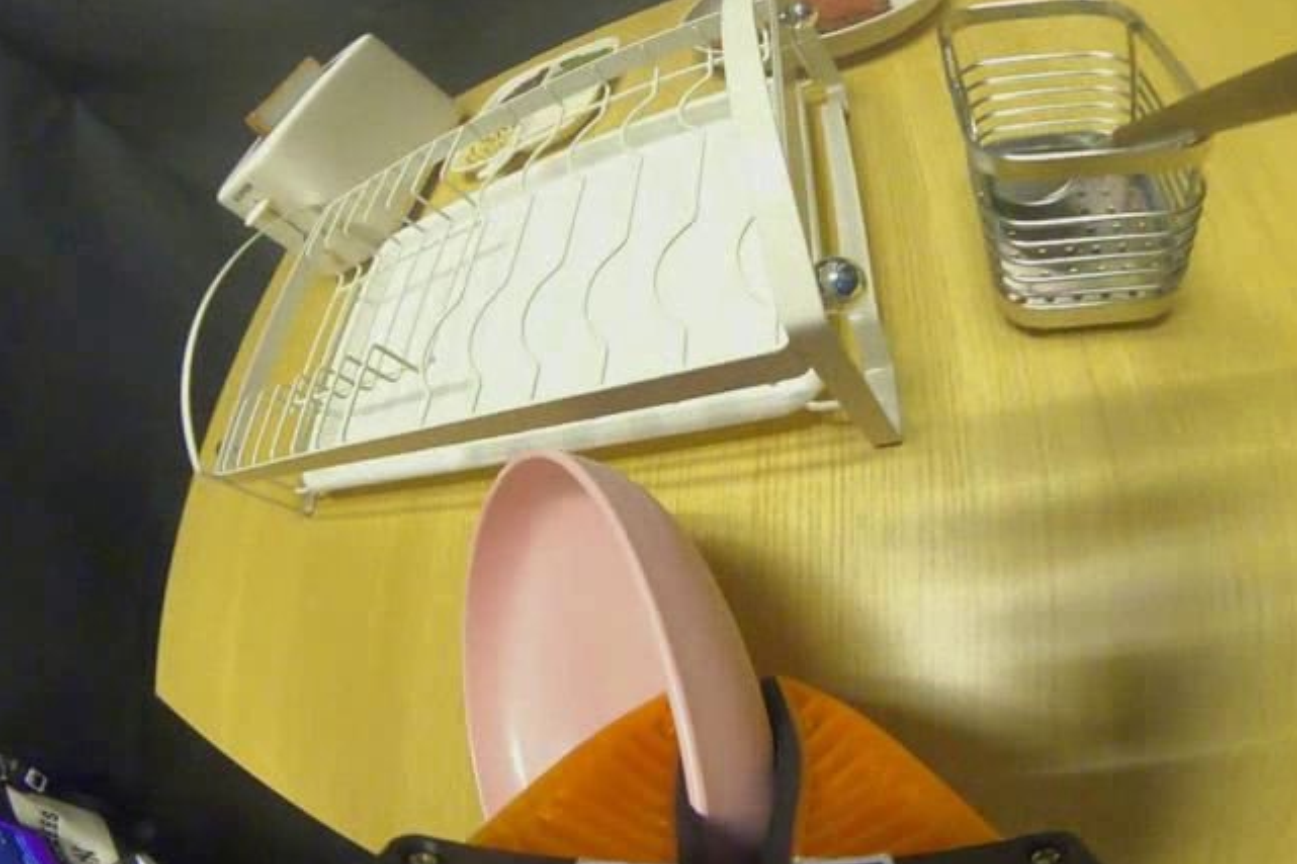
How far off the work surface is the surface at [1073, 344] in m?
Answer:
0.000 metres
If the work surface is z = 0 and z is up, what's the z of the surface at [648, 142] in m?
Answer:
0.016 metres
